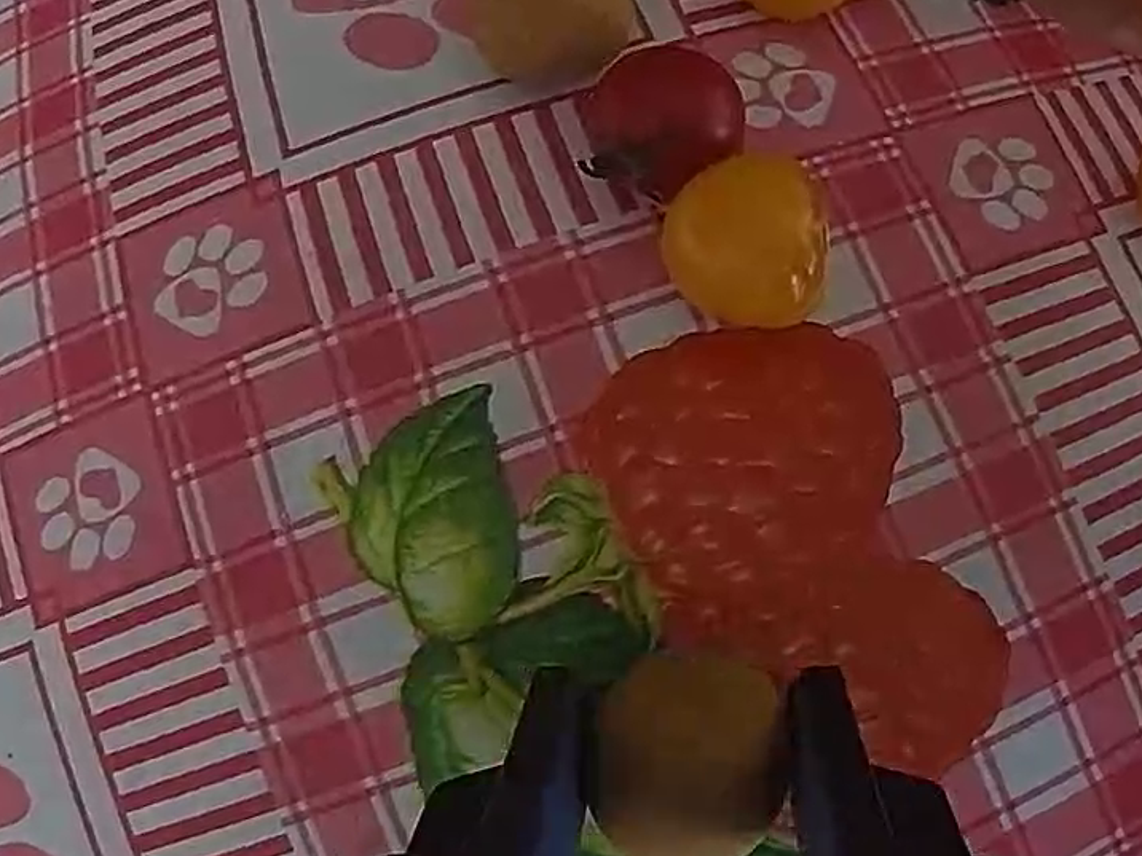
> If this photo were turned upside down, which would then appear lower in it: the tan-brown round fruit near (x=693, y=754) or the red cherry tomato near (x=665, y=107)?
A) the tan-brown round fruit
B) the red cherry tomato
B)
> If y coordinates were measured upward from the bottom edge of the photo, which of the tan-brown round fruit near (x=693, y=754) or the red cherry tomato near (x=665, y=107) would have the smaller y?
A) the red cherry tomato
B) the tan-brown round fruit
B)
